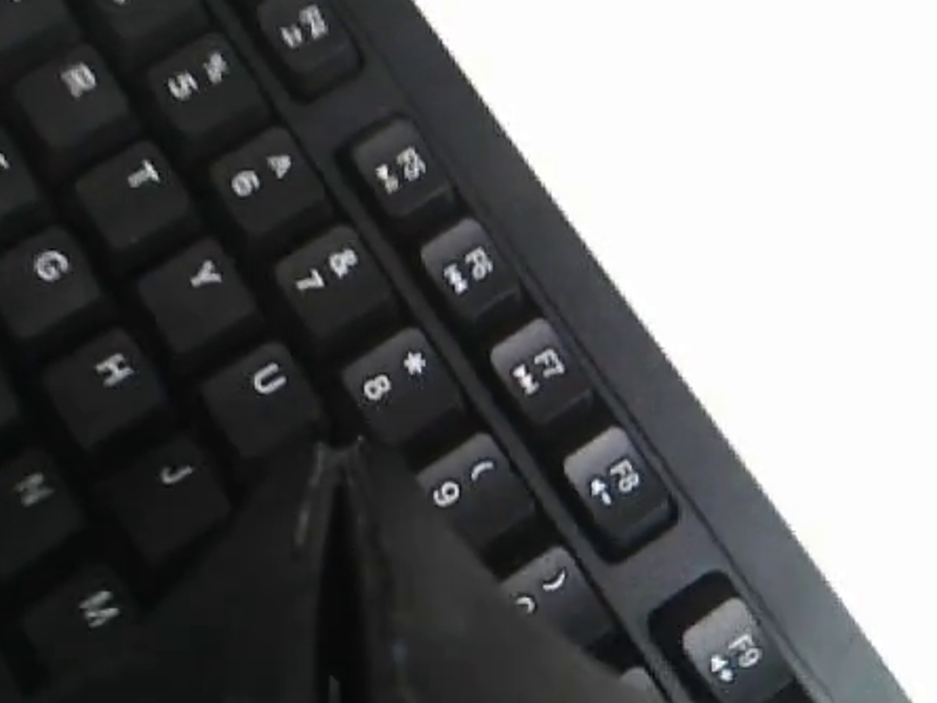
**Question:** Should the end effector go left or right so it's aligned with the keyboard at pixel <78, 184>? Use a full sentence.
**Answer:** Measured against the claw, the keyboard at pixel <78, 184> lies left.

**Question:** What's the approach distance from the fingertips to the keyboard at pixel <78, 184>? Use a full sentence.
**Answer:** Along the gripper's pointing direction, the keyboard at pixel <78, 184> lies ahead of the fingertips by 5.5 centimetres.

